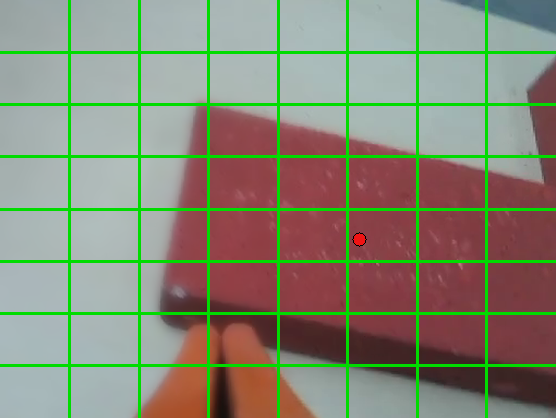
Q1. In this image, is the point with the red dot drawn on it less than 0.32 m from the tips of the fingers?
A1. Yes

